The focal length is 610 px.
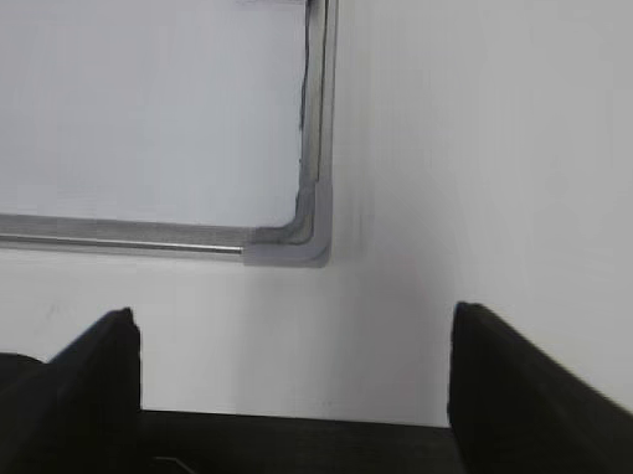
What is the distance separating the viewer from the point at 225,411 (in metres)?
0.312

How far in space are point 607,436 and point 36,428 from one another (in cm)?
7.1

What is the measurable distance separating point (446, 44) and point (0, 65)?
0.879 ft

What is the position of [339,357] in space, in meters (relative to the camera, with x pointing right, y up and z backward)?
(0.012, -0.063, -0.321)

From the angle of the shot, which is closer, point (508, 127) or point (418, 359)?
point (418, 359)

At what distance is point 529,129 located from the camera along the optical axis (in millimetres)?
359

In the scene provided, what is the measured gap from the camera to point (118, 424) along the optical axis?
0.106 metres

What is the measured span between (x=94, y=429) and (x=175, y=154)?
0.861 feet

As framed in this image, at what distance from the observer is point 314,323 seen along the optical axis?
32.6cm

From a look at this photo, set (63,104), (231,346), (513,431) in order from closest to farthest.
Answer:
1. (513,431)
2. (231,346)
3. (63,104)

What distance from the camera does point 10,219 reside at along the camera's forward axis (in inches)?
12.94

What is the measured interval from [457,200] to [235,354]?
0.150 m

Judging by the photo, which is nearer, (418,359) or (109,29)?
(418,359)

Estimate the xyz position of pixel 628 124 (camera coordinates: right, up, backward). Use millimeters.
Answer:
(182, 66, -362)

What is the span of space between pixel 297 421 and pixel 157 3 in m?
0.260

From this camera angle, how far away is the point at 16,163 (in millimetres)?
339

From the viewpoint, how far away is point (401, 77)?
0.368 metres

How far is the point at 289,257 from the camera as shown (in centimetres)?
32.0

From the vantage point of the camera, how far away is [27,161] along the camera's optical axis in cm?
33.9

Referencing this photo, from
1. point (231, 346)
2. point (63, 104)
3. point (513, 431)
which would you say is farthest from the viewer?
point (63, 104)

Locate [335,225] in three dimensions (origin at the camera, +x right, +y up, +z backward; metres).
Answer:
(0.011, 0.007, -0.341)

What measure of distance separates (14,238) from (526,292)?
0.277 meters

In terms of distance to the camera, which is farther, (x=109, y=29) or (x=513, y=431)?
(x=109, y=29)
